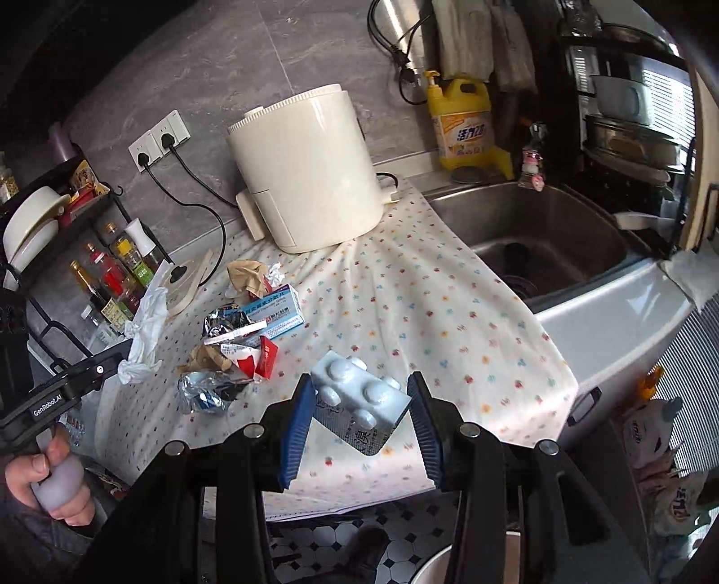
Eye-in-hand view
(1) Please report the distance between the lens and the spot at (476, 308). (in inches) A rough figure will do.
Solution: Roughly 11 inches.
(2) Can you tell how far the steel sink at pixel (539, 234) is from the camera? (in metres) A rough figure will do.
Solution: Roughly 0.48 metres.
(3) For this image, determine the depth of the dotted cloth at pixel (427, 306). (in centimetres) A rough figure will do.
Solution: Roughly 29 centimetres.
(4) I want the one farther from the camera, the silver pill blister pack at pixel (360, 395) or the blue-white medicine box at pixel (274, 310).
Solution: The blue-white medicine box.
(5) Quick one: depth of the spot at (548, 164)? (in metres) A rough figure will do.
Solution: Roughly 0.41 metres.
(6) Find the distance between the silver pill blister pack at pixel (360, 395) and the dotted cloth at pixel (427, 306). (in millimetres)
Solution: Roughly 208 millimetres.
